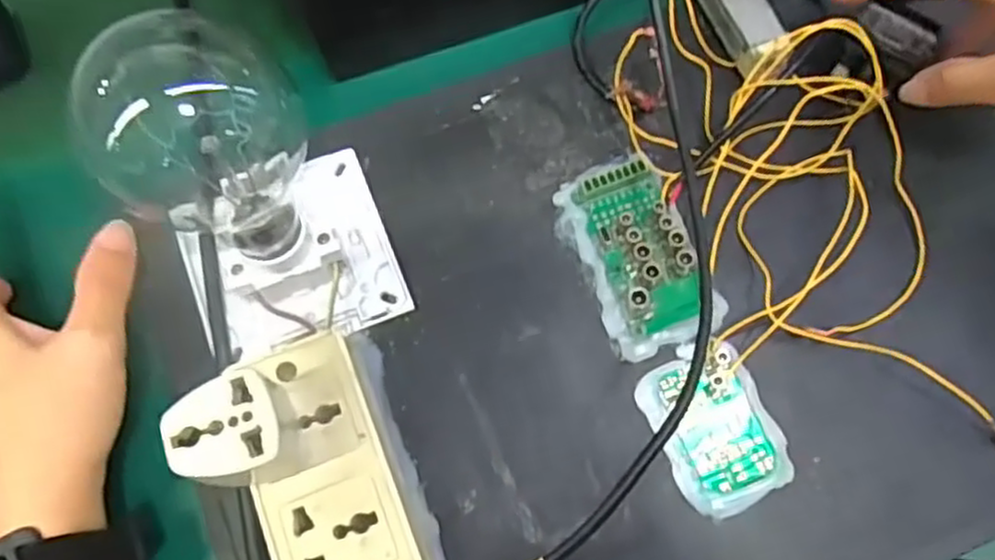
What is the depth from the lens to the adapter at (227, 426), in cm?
27.2
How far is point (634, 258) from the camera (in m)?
0.325
